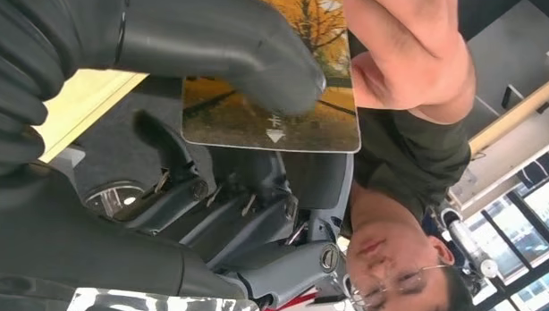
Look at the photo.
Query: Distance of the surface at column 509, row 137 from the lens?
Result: roughly 2.54 m
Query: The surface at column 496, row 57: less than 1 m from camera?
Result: nope
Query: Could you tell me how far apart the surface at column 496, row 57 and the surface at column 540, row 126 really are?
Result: roughly 0.55 m
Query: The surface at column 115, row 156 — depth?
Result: roughly 1.96 m
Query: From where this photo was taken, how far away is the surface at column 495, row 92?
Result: roughly 2.44 m
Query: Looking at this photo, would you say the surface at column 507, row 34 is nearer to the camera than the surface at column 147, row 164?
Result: nope
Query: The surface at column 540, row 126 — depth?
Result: roughly 2.46 m
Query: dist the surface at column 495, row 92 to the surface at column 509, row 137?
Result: roughly 0.35 m
